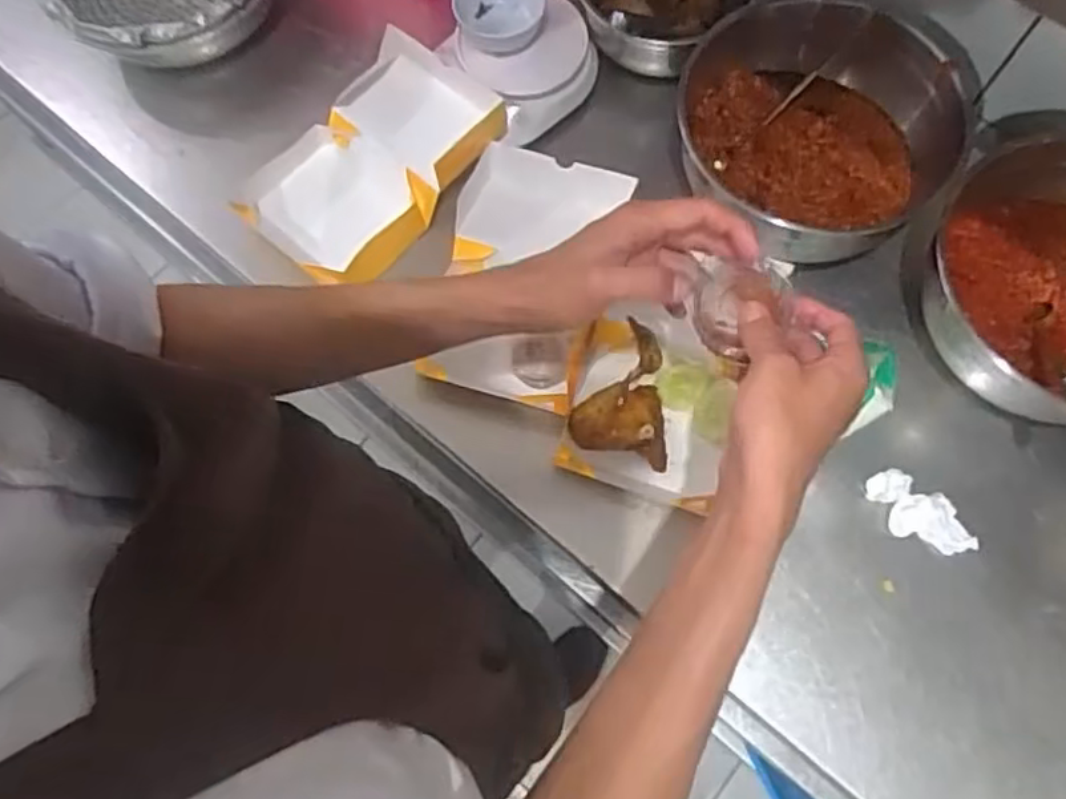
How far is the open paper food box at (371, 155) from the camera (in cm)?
84.9
